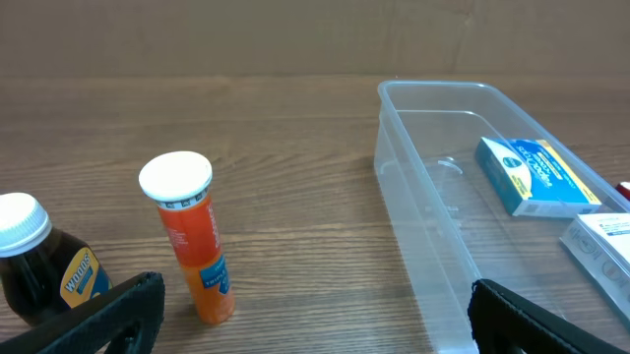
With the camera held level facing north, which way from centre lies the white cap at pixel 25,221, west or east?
west

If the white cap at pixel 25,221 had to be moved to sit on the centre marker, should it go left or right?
right

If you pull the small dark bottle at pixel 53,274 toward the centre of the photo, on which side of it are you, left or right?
right

